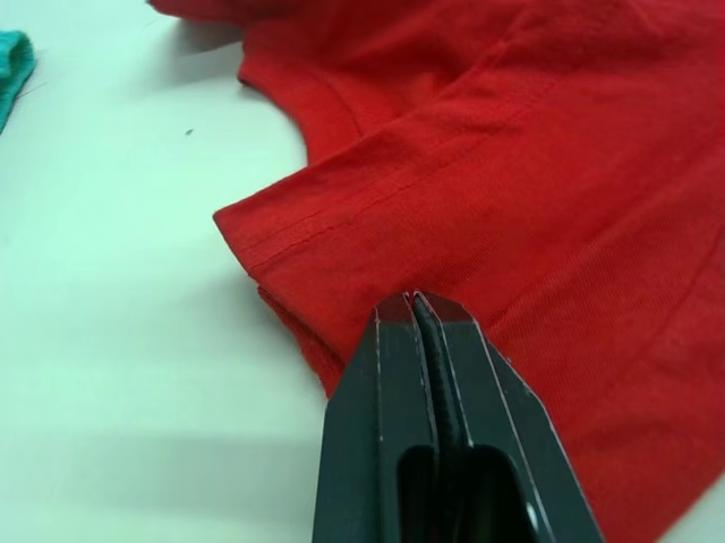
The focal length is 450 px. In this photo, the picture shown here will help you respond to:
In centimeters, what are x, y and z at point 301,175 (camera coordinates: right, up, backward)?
(-1.6, 2.6, -12.0)

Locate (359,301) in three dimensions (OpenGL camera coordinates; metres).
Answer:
(-0.001, -0.007, -0.100)

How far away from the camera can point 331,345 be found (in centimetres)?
9.7

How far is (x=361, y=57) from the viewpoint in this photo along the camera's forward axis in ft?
0.52

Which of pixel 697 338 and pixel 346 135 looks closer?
pixel 697 338

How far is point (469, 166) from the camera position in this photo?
0.377 ft

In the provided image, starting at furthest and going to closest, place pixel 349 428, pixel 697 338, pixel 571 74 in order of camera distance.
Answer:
1. pixel 571 74
2. pixel 697 338
3. pixel 349 428

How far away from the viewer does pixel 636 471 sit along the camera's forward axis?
0.08 metres

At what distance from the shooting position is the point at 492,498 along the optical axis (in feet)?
0.19

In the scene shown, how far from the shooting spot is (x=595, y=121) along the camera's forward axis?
0.385 feet

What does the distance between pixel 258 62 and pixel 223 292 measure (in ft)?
0.35

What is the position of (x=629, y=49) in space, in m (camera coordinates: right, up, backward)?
(0.072, 0.060, -0.118)

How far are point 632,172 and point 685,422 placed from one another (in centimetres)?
5.9

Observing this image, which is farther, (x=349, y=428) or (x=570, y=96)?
(x=570, y=96)

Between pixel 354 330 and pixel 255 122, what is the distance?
106 millimetres

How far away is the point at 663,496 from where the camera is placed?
0.250ft

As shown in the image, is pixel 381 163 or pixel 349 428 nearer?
pixel 349 428

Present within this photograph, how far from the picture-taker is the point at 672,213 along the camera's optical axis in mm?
101

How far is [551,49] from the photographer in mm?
122

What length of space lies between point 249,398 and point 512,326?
6.2cm

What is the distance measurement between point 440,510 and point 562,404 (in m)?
0.04

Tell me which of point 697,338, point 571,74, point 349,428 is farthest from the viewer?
point 571,74

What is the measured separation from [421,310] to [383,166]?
0.05m
